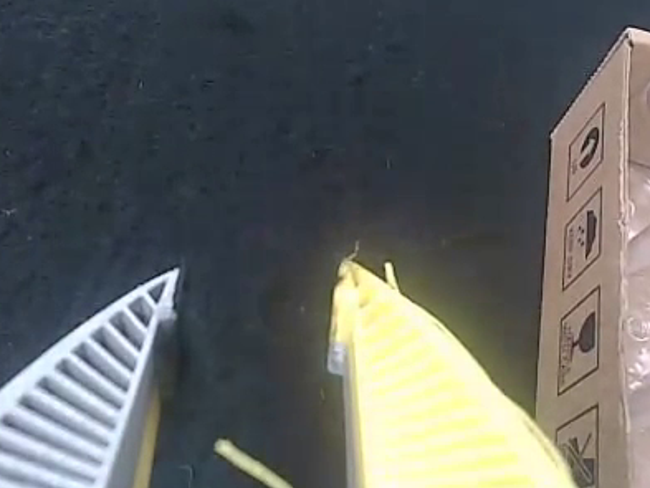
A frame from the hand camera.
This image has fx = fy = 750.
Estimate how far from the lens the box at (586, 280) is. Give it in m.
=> 0.212 metres
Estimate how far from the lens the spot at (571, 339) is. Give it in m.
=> 0.208 metres
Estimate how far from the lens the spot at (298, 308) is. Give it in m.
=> 0.230 metres
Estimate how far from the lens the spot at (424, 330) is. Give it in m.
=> 0.119 metres
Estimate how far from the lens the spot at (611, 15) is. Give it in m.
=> 0.324 metres
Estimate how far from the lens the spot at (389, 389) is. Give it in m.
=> 0.109 metres
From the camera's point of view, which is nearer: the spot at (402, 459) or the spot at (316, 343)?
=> the spot at (402, 459)
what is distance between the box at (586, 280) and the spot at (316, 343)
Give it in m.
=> 0.078 metres
